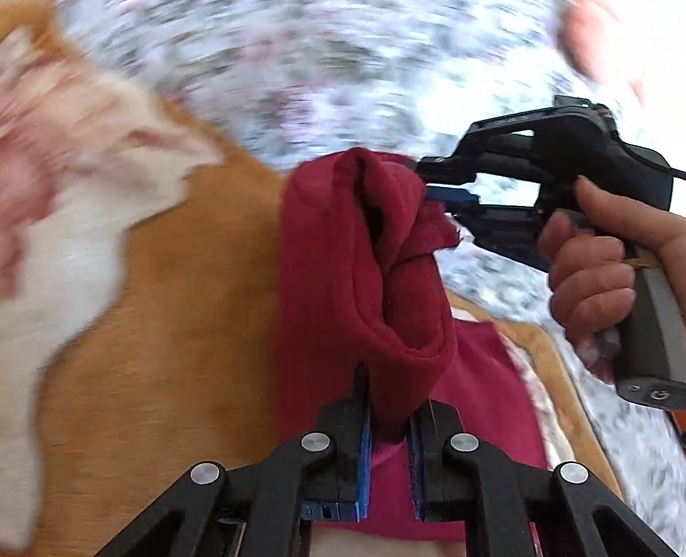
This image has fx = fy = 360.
Question: At what distance from the camera does the orange blanket @ x=170, y=329 appear, in inches? A rough figure will do.
Answer: 7 inches

Question: Which one is more in the foreground, the red garment @ x=344, y=271 or the spot at pixel x=99, y=350?
Answer: the red garment @ x=344, y=271

Question: What's the camera's distance to the spot at pixel x=561, y=492, in inches? A rough figure will do.
Answer: 2 inches

Question: Which is farther away in this picture, the spot at pixel x=469, y=149 or the spot at pixel x=291, y=529?
Answer: the spot at pixel x=469, y=149

Question: Depth reading at the spot at pixel x=198, y=224, in inches? A rough figure will do.
Answer: 10 inches

Question: Does the spot at pixel x=444, y=126 fall at a range of less than 30 inches from the camera? (Y/N)
Answer: Y

